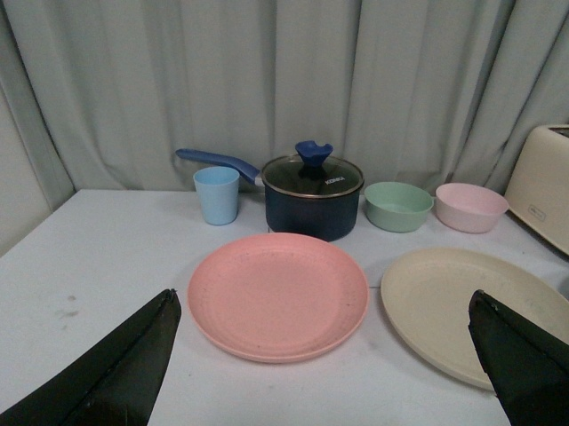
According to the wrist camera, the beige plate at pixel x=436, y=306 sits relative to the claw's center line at 24.9 cm down.
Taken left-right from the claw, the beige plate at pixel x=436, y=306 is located 18.2 cm to the right.
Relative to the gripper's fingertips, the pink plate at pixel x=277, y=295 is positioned 1.7 cm to the left, 25.5 cm down and 27.8 cm forward.
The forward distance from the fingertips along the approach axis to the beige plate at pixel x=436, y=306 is 25.1 cm.
